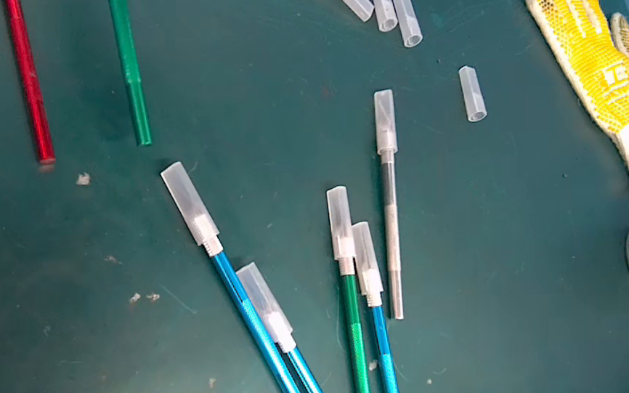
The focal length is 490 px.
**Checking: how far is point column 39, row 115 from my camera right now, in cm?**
20.6 cm.

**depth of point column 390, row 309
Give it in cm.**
29.9 cm.

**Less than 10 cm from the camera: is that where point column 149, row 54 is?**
No.

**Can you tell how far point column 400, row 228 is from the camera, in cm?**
31.8 cm.

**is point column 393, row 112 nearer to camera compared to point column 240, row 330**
No.

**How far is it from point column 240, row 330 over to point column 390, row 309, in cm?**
10.0 cm.

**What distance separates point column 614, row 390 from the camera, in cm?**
39.9 cm.

